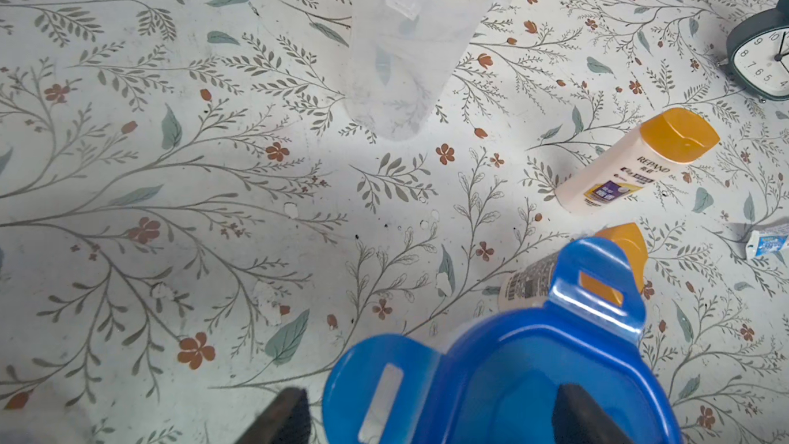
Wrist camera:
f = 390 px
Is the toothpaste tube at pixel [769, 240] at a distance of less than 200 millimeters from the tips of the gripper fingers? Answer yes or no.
No.
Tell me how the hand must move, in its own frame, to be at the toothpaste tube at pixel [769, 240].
Right 302 millimeters / down 112 millimeters / forward 233 millimeters.
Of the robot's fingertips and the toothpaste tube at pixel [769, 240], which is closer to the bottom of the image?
The robot's fingertips.
